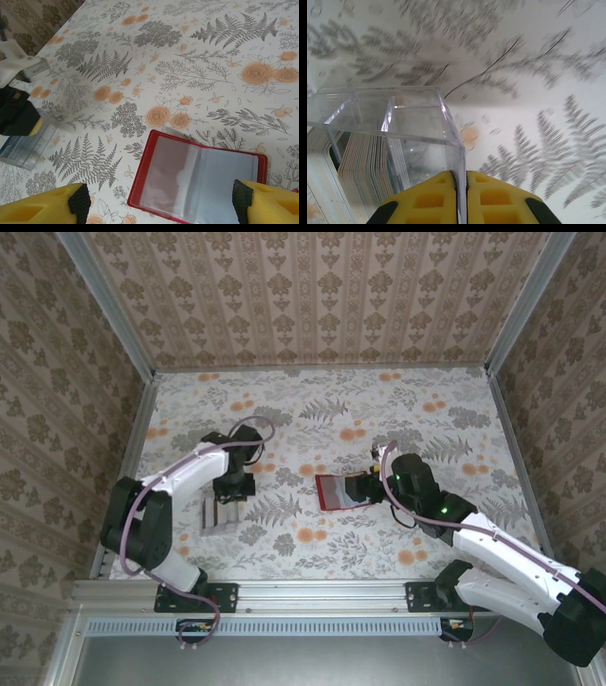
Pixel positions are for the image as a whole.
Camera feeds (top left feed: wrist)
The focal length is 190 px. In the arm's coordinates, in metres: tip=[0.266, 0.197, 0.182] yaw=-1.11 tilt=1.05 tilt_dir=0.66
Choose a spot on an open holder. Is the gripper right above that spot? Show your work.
Open holder: at (196, 179)
Spot straight below the gripper: (206, 220)
Gap right in the image ≈ -0.005 m
Gap up in the image ≈ 0.048 m
Image right, in the arm's axes = (cos(yaw), sin(yaw)) = (cos(-1.11), sin(-1.11)) = (0.445, -0.896)
Image up, in the arm's axes = (-sin(yaw), cos(yaw)) = (0.896, 0.445)
Move = gap right * image right + gap up * image up = -0.005 * (0.445, -0.896) + 0.048 * (0.896, 0.445) = (0.041, 0.026) m
Target = tip + move = (0.266, 0.197) + (0.041, 0.026) = (0.307, 0.223) m
Distance to move = sqrt(0.041^2 + 0.026^2) = 0.049 m
Lined up (within 0.02 m)? 0.049 >= 0.02, so no
